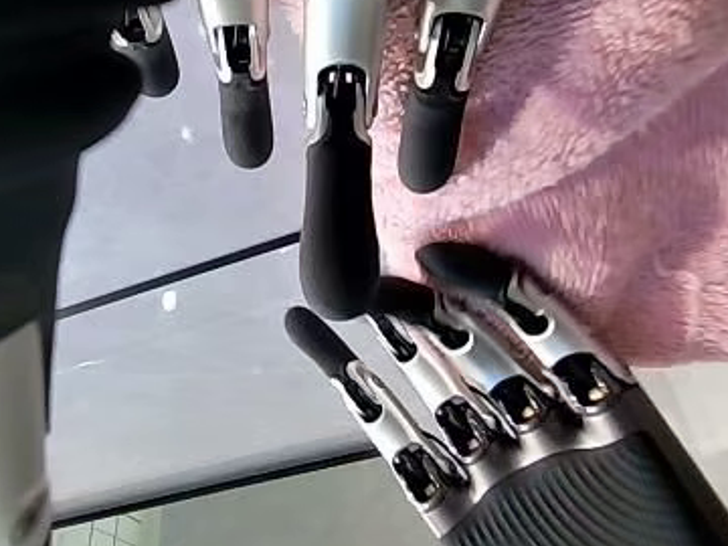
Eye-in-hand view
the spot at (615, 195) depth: 0.19 m
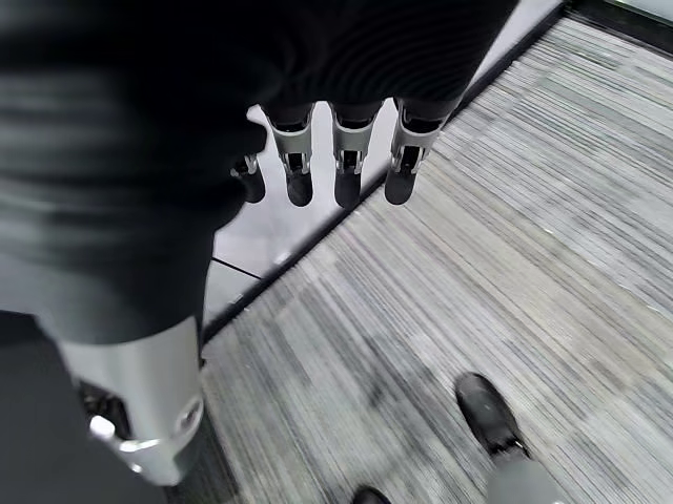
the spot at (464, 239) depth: 0.65 m
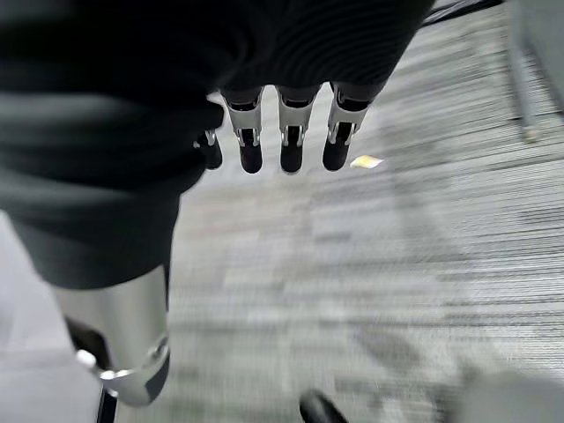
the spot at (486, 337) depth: 0.54 m
